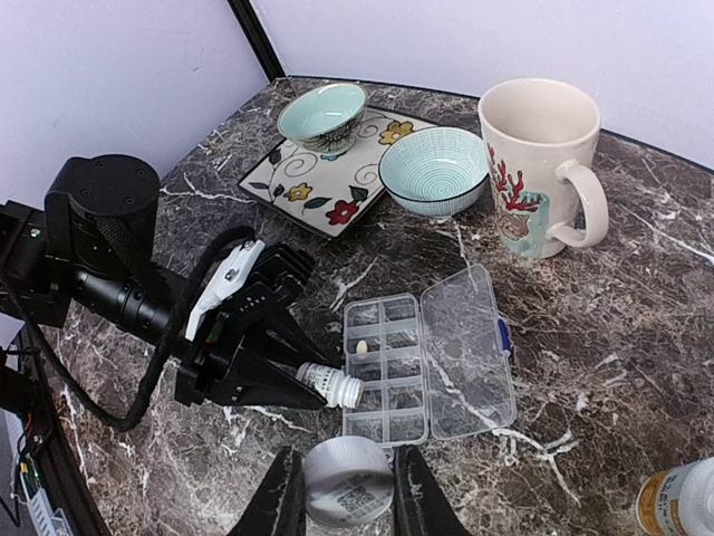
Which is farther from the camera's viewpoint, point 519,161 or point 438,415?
point 438,415

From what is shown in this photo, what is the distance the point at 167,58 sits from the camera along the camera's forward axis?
596 mm

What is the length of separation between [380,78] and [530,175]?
0.460m

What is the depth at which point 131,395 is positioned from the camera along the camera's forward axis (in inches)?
14.85

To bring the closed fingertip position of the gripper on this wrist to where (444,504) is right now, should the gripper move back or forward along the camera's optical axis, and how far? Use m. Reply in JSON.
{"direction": "back", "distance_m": 0.028}

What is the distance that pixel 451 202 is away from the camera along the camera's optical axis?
0.319m

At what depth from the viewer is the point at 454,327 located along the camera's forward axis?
0.312m

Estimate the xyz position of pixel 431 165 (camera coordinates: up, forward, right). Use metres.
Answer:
(0.109, 0.388, 0.090)

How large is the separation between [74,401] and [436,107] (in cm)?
64.3

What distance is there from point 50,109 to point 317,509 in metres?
0.706

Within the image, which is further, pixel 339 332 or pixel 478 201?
pixel 478 201

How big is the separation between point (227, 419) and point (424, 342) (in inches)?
7.65

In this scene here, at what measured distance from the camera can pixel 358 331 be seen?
0.338 m

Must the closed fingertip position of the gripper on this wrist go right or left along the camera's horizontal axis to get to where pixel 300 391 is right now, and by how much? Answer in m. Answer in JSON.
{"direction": "left", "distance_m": 0.032}

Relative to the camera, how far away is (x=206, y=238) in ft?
1.602

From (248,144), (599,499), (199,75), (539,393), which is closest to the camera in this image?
(599,499)

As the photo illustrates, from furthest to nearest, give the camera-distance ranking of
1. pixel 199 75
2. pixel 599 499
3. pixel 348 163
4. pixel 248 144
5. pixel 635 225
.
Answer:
pixel 199 75, pixel 248 144, pixel 348 163, pixel 635 225, pixel 599 499

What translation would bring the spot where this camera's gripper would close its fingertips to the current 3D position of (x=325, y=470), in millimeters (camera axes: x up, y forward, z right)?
(3, -10, -5)

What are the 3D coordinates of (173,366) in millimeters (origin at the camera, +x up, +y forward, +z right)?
(-107, 383, -190)

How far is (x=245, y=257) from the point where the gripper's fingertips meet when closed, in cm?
13.8

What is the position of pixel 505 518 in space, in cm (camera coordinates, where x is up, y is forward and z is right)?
(-17.5, 21.3, 11.2)

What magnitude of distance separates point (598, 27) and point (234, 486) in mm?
598

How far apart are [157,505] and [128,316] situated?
0.208 m

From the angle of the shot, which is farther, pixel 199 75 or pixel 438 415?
pixel 199 75

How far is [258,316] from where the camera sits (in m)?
0.208

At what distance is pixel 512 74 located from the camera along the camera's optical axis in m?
0.440

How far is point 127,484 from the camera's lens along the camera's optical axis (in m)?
0.312
